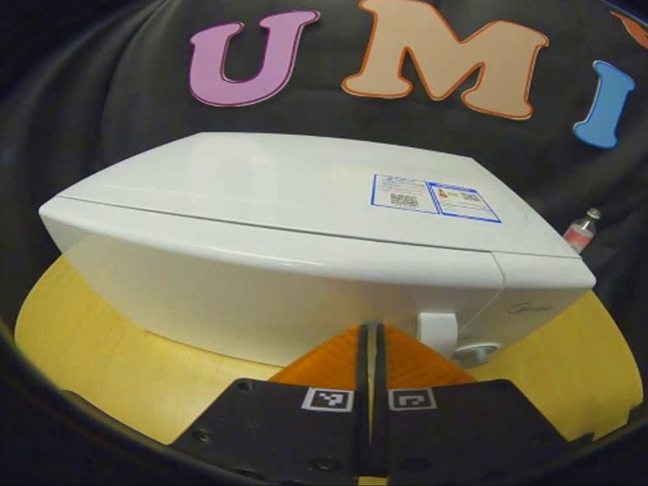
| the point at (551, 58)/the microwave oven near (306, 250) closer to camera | the microwave oven near (306, 250) |
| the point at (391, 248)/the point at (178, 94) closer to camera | the point at (391, 248) |
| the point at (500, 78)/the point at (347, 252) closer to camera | the point at (347, 252) |
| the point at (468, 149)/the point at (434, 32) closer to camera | the point at (434, 32) |
